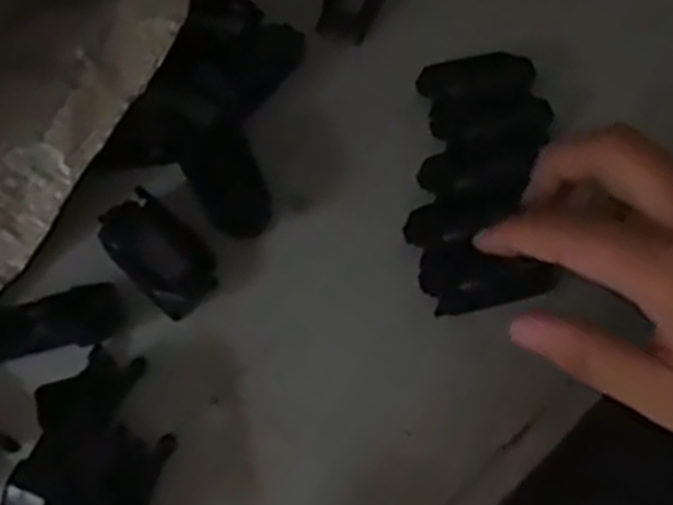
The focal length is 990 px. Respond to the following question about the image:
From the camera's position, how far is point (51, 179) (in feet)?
1.26

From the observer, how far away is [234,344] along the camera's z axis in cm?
36.8

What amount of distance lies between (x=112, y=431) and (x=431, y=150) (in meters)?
0.17

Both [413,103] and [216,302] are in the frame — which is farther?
[413,103]

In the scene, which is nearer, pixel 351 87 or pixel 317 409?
pixel 317 409

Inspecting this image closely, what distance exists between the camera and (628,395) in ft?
1.04

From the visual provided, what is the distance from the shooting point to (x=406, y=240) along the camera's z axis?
380 millimetres

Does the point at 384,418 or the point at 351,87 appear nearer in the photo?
the point at 384,418

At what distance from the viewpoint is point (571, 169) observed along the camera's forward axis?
33.4cm

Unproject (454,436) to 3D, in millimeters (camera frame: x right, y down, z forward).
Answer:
(41, 64, 347)

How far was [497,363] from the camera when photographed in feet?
1.16

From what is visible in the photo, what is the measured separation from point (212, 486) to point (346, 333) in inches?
2.86

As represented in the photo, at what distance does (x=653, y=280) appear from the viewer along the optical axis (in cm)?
29.8

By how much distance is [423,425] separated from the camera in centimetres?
35.1

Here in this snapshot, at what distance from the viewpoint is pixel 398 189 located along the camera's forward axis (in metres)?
0.39

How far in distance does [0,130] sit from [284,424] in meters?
0.16

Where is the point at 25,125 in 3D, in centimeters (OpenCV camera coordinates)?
(-12.3, -5.0, 38.9)

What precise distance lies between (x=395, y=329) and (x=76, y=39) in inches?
6.69

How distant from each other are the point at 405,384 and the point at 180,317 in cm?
8.8

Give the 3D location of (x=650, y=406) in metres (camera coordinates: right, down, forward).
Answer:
(0.100, 0.049, 0.316)
